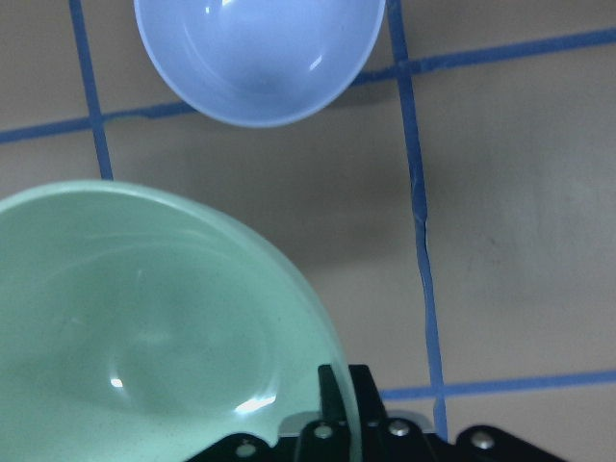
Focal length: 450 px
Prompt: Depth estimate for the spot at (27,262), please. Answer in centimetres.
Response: 15.9 cm.

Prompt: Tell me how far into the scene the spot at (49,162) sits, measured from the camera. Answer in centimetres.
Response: 36.1 cm.

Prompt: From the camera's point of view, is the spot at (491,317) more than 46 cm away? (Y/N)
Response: N.

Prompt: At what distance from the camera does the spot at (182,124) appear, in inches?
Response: 13.6 in.

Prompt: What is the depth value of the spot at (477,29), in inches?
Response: 12.4 in.

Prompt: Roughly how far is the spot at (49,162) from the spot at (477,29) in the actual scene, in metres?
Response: 0.344 m.

